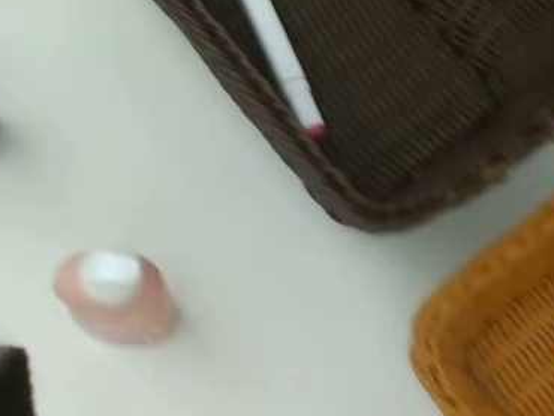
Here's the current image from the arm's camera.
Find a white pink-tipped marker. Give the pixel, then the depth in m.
(x=268, y=27), 0.538 m
